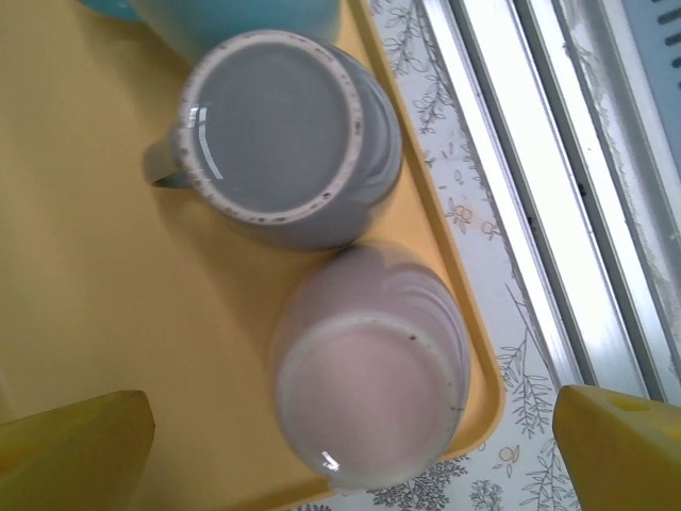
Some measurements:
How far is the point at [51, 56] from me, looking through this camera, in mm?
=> 218 mm
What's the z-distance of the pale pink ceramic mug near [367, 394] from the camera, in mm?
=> 117 mm
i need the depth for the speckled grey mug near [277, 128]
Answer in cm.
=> 11.4 cm
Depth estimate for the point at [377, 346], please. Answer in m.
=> 0.116 m
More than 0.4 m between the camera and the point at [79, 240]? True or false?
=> False
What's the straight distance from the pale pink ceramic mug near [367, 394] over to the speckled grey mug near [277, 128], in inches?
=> 3.1 in
